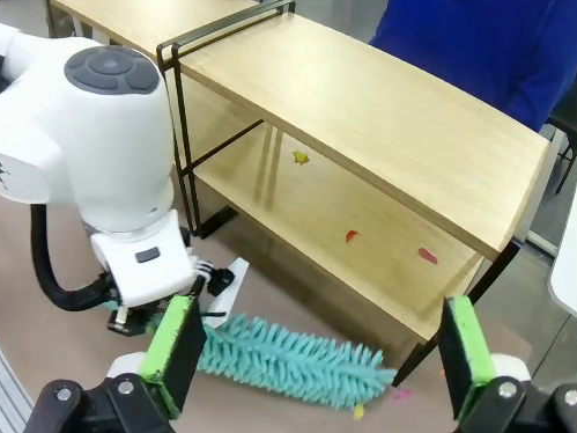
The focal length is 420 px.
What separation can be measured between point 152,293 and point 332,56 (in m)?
0.334

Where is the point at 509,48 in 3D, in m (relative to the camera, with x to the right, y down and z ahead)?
(0.377, -0.287, 0.606)

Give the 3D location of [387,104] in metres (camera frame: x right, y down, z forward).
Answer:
(0.102, -0.115, 0.412)

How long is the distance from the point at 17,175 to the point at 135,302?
13.6cm

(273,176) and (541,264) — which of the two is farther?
(541,264)

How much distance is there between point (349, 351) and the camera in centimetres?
54.4

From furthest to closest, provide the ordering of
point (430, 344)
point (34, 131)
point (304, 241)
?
1. point (304, 241)
2. point (430, 344)
3. point (34, 131)

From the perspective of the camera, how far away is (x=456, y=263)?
19.93 inches

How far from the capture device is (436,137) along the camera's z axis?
1.268 ft

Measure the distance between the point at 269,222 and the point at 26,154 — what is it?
0.337 metres

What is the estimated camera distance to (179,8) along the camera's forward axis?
54.1cm

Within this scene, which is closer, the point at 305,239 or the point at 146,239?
the point at 146,239

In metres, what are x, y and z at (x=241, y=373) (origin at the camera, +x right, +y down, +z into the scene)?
(-0.064, 0.206, 0.524)

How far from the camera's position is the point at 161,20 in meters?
0.518

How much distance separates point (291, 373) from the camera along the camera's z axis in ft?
1.723

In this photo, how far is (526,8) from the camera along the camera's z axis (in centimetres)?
54.4

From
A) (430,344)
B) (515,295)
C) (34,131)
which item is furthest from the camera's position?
(515,295)

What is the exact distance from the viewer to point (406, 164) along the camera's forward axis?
0.357m

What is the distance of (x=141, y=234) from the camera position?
1.091ft

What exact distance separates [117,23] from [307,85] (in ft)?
1.011

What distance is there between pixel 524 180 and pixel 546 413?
336 millimetres

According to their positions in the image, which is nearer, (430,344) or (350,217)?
(430,344)

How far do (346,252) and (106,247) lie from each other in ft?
0.958
